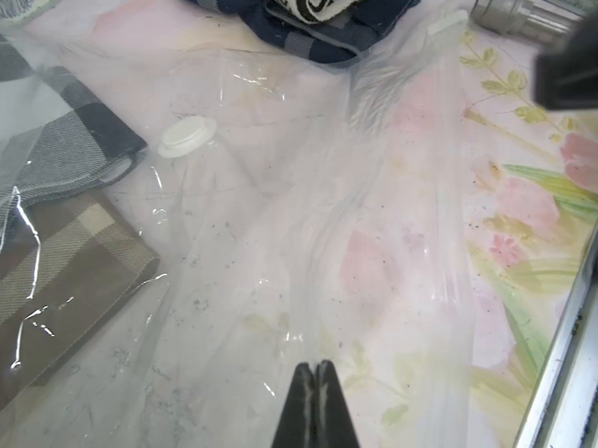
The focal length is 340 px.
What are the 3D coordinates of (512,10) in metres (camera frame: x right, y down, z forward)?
(0.261, -0.245, 0.379)

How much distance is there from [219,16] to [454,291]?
0.432 metres

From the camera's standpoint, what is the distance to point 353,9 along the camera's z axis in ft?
1.286

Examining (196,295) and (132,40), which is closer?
(196,295)

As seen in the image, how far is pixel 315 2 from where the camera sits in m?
0.356

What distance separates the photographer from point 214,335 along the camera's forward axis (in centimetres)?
30.8

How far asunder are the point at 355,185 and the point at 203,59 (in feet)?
0.815

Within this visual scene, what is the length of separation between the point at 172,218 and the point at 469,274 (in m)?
0.293

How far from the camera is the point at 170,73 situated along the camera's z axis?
41.2 centimetres

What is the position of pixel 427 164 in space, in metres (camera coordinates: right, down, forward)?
(0.140, -0.061, 0.355)

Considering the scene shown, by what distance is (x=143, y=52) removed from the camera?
42.7 cm

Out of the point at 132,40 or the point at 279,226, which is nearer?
the point at 279,226

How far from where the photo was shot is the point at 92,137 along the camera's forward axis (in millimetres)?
353

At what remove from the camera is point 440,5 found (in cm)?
43.8

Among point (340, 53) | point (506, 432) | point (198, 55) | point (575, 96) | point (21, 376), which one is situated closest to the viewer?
point (575, 96)

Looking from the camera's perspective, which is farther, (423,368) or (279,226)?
(279,226)

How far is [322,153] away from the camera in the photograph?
0.365m

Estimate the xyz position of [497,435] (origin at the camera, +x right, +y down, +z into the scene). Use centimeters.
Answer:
(15.7, 15.5, 27.2)

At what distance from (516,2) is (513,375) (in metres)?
0.390

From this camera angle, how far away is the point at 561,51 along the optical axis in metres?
0.066

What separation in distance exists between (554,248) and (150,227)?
1.302ft

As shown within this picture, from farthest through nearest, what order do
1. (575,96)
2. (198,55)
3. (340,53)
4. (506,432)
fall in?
(198,55) > (340,53) > (506,432) > (575,96)

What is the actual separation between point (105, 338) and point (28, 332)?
0.225 feet
